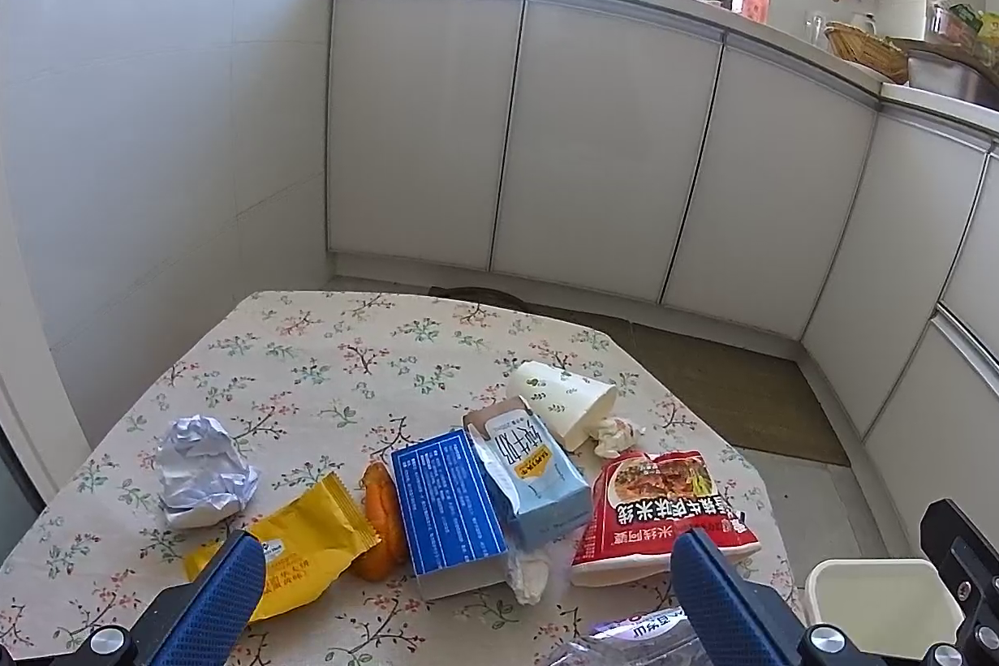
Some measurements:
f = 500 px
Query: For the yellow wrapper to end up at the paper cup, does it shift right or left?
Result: right
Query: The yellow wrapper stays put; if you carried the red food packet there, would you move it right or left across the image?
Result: left
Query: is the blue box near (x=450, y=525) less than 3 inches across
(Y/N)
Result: Y
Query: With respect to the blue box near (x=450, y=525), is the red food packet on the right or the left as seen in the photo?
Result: right
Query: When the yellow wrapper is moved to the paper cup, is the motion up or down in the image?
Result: up
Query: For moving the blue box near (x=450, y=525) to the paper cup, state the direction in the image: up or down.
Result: up
